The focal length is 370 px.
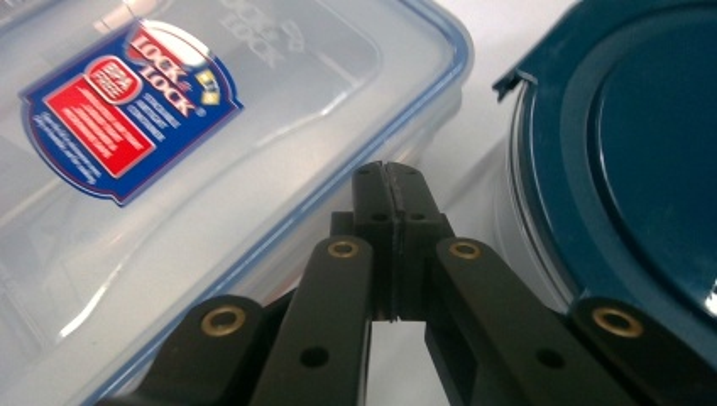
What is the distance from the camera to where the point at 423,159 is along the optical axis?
174 mm

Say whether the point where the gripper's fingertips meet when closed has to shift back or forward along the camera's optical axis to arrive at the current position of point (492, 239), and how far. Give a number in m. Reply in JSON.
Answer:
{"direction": "forward", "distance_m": 0.053}

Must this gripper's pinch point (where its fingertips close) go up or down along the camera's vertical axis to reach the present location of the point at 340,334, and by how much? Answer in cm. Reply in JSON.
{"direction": "down", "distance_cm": 2.5}

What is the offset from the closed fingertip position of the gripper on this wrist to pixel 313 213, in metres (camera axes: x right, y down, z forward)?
(-0.023, 0.009, 0.044)

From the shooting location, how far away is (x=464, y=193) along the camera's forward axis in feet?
0.552

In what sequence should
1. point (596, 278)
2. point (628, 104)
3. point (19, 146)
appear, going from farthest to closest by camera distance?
point (19, 146), point (628, 104), point (596, 278)

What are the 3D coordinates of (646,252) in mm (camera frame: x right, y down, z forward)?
(72, 12, 90)

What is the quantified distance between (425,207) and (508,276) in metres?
0.029

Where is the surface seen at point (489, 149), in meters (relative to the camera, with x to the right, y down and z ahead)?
(0.063, -0.026, 0.176)

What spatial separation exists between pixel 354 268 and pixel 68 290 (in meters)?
0.140

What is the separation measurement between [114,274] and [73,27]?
0.130 m

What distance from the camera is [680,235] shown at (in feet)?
0.302

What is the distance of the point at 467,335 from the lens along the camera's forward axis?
0.062 metres

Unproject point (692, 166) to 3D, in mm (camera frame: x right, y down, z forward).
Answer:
(90, -10, 99)

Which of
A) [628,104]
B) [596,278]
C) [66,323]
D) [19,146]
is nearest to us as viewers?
[596,278]

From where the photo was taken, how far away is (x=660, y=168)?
3.87 inches

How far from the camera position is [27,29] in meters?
0.184

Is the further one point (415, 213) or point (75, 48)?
point (75, 48)

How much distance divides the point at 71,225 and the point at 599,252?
196mm

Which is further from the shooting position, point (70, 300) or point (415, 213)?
point (70, 300)

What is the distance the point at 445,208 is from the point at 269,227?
0.078 metres

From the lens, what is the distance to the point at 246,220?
15.8 cm

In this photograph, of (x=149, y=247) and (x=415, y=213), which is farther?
(x=149, y=247)

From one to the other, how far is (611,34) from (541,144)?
0.048m

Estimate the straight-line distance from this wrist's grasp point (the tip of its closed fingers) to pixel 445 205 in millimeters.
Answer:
68

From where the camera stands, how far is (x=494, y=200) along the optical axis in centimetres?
16.6

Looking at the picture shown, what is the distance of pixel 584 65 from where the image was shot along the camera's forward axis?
0.110 metres
